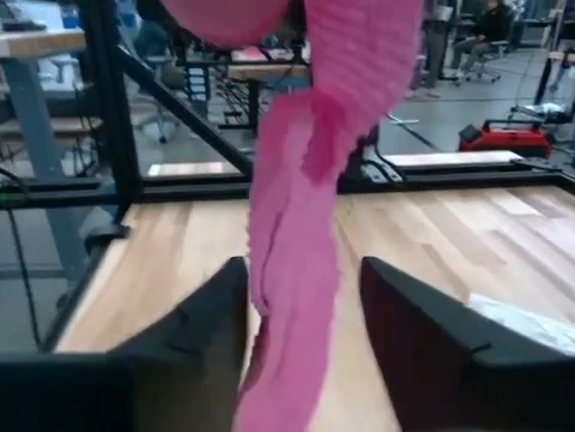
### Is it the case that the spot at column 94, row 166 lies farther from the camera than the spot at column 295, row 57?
No

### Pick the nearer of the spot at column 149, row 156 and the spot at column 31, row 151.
The spot at column 31, row 151

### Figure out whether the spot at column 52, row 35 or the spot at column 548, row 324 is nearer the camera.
The spot at column 548, row 324

